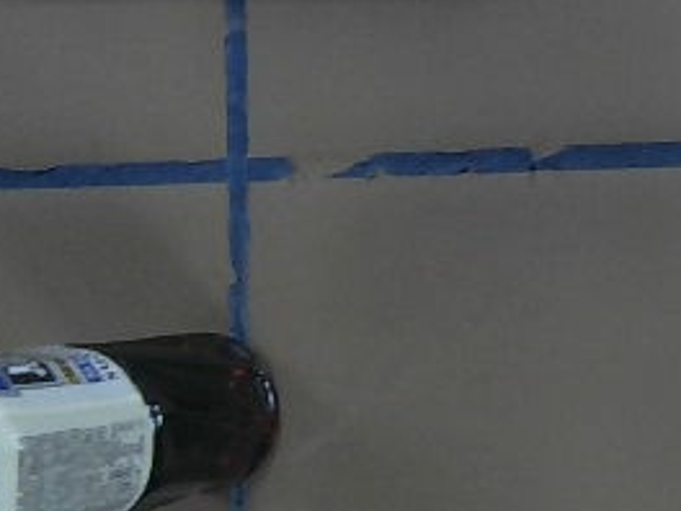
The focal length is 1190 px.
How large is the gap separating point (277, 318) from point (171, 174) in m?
0.077

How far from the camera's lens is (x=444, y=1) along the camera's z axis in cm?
47.4

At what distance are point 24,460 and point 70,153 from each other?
0.211 m

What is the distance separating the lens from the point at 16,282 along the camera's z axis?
1.779ft

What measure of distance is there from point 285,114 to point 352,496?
15.8 centimetres

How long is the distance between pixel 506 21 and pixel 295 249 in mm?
126

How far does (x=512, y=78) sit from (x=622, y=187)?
6.2 centimetres

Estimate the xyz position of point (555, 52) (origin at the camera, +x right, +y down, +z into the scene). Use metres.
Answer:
(0.083, -0.079, 0.457)

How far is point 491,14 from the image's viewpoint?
467 mm

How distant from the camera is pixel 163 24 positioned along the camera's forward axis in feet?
1.703

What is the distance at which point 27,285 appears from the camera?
54.0cm

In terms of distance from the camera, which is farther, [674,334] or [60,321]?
[60,321]

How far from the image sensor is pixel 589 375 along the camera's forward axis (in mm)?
450

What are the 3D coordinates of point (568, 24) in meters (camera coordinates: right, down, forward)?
(0.088, -0.090, 0.456)

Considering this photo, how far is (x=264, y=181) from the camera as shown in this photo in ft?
1.644

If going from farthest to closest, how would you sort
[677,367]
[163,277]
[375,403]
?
[163,277] → [375,403] → [677,367]

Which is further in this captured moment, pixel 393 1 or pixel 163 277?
pixel 163 277

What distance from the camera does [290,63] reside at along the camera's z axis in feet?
1.633

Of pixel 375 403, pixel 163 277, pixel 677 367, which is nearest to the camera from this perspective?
pixel 677 367

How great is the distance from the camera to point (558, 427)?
454mm

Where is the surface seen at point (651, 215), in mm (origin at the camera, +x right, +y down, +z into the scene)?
(118, -15, 443)

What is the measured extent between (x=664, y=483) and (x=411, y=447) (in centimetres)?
10.1
